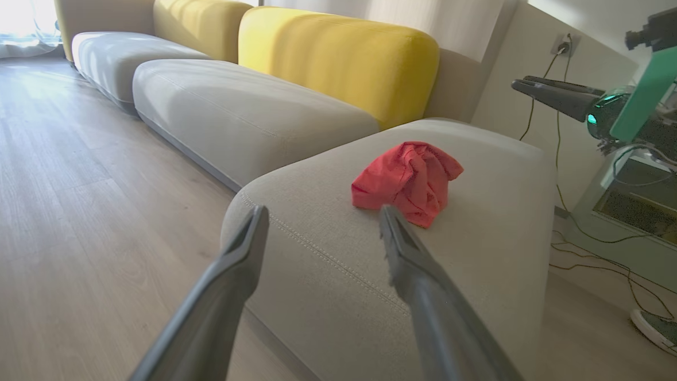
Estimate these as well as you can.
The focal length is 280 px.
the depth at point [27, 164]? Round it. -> Approximately 101cm
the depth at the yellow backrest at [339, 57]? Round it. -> Approximately 123cm
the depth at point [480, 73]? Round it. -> Approximately 121cm
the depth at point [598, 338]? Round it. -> Approximately 80cm
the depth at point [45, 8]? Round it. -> Approximately 232cm
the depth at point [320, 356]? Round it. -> Approximately 45cm
